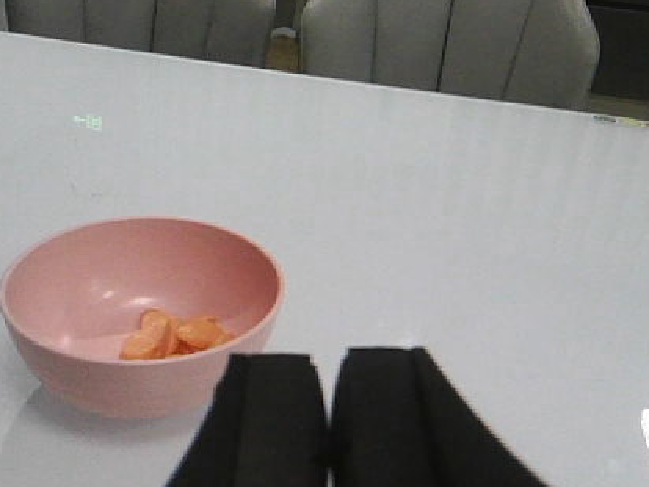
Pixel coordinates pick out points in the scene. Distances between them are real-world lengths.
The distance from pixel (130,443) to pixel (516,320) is 25 centimeters.
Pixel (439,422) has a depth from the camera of 10 centimeters.
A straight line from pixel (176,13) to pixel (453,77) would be 51 centimeters long.
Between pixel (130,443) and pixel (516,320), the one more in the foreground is pixel (130,443).
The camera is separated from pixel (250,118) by 77 centimeters.
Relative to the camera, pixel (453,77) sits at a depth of 132 centimeters.
